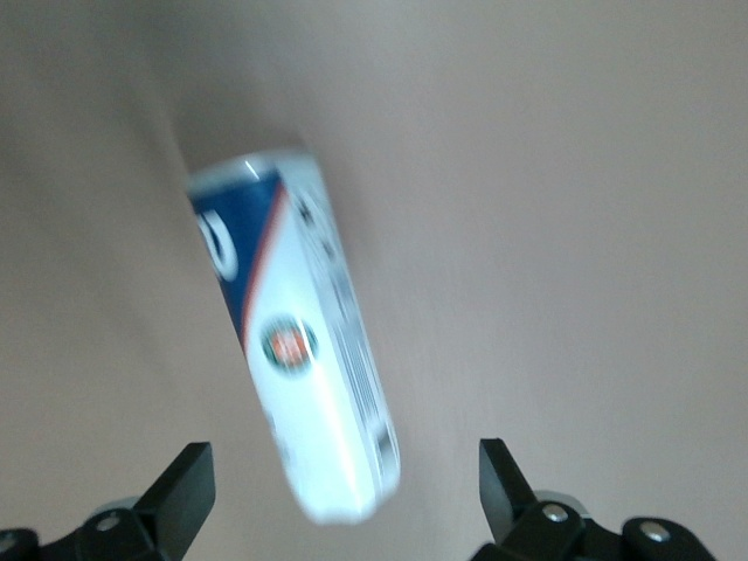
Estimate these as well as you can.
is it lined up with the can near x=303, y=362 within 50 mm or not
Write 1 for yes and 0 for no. 1
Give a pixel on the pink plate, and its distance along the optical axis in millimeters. I'd need a view that shows the pink plate, and this one doesn't.
